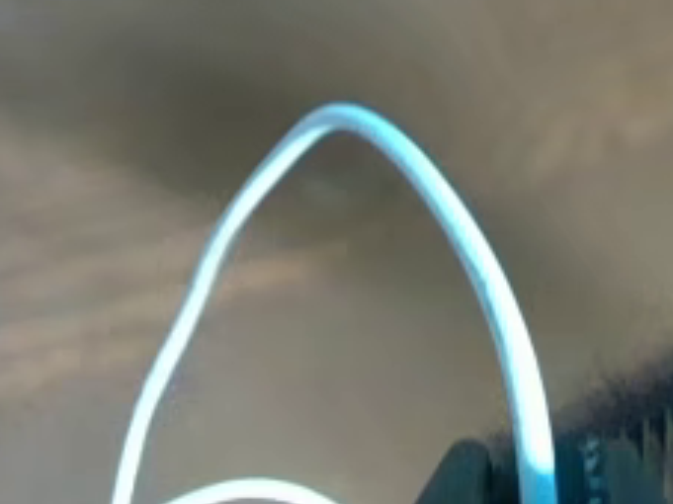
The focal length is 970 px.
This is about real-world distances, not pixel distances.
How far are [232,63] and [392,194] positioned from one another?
0.384ft

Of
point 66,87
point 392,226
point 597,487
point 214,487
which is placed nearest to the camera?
point 597,487

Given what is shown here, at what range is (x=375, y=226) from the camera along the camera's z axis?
56.2 cm

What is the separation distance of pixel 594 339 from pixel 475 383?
0.101m

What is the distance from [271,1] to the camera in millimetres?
583

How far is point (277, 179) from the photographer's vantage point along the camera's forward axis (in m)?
0.542

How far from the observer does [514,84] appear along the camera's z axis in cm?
65.7

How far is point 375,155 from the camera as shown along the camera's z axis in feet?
1.902

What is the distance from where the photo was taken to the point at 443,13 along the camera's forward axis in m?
0.651

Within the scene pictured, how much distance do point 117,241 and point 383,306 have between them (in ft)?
0.475

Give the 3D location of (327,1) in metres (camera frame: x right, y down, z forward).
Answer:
(-0.004, -0.156, 0.604)

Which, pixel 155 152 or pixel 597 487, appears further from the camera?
pixel 155 152

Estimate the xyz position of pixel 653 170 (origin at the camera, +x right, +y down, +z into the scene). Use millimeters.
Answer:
(239, -60, 698)

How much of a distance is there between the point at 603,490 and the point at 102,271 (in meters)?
0.422

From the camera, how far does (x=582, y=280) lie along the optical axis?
2.042ft

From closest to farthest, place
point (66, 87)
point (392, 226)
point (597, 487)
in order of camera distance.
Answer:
point (597, 487) < point (66, 87) < point (392, 226)

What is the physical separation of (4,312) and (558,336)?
0.312 meters

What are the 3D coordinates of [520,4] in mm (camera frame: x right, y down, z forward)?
(135, -183, 691)

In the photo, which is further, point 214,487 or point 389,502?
point 389,502

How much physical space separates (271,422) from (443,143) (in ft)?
0.696

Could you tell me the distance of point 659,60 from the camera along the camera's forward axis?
75.0 cm

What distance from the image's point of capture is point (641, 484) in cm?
8.1

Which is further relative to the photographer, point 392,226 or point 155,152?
point 392,226
